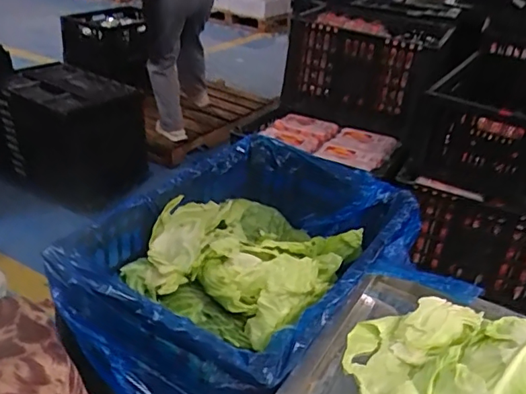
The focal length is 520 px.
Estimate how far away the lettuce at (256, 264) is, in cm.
79.2
